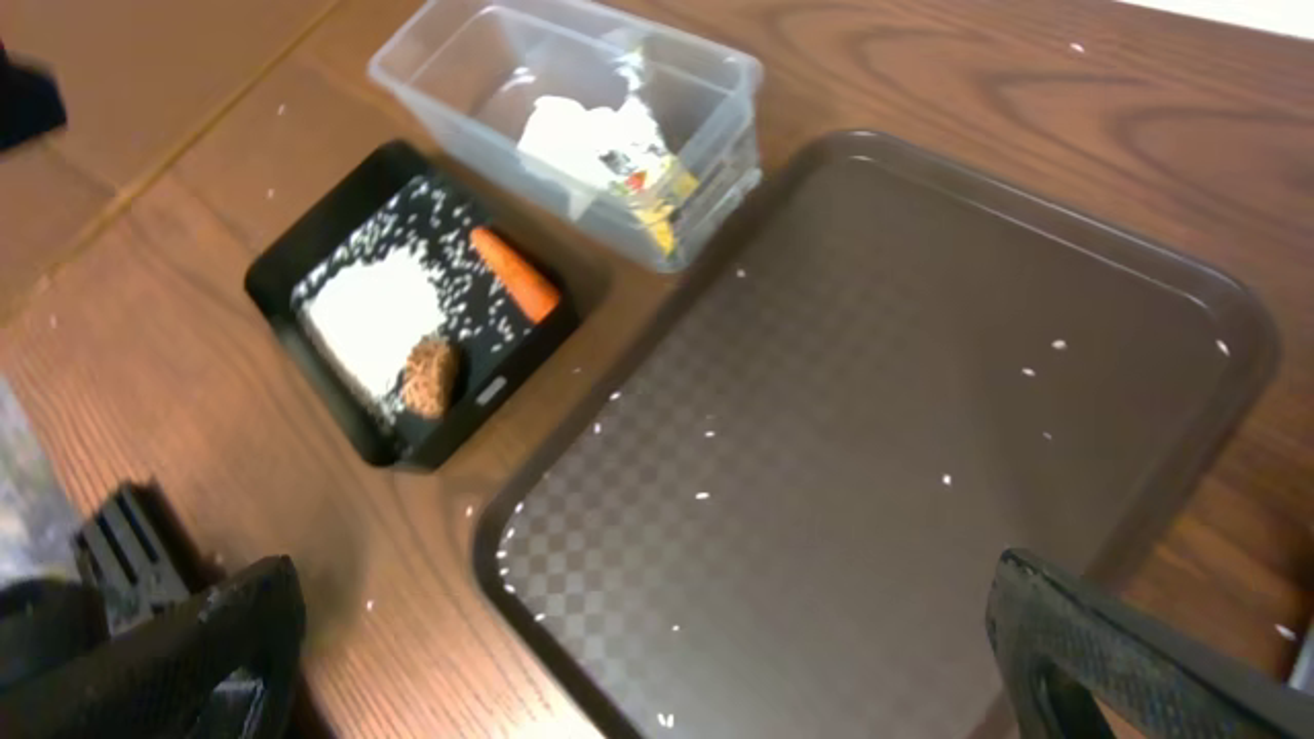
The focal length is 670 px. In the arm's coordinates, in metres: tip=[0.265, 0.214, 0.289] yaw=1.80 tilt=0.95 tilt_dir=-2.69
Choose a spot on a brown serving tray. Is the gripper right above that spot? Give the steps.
Brown serving tray: at (951, 378)
Going straight down, the gripper lands at: (817, 690)
Offset right in the picture ≈ 0.094 m
Offset up in the picture ≈ 0.165 m
Picture right, in the arm's axes = (cos(yaw), sin(yaw)) = (cos(1.80), sin(1.80)) = (-0.227, 0.974)
Picture up, in the arm's axes = (-sin(yaw), cos(yaw)) = (-0.974, -0.227)
Move = offset right · picture right + offset up · picture up = 0.094 · (-0.227, 0.974) + 0.165 · (-0.974, -0.227) = (-0.182, 0.054) m
Target = tip + move = (0.265, 0.214) + (-0.182, 0.054) = (0.083, 0.268) m
Length of the move = √((-0.182)² + 0.054²) = 0.190 m
Lined up (within 0.02 m)? 0.190 ≥ 0.02, so no
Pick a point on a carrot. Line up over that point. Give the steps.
Carrot: at (536, 296)
Going straight down, the gripper lands at: (817, 690)
Offset right in the picture ≈ -0.166 m
Offset up in the picture ≈ 0.250 m
Picture right, in the arm's axes = (cos(yaw), sin(yaw)) = (cos(1.80), sin(1.80)) = (-0.227, 0.974)
Picture up, in the arm's axes = (-sin(yaw), cos(yaw)) = (-0.974, -0.227)
Move = offset right · picture right + offset up · picture up = -0.166 · (-0.227, 0.974) + 0.250 · (-0.974, -0.227) = (-0.206, -0.218) m
Target = tip + move = (0.265, 0.214) + (-0.206, -0.218) = (0.059, -0.004) m
Length of the move = √((-0.206)² + (-0.218)²) = 0.300 m
Lined up already (within 0.02 m)? 0.300 ≥ 0.02, so no
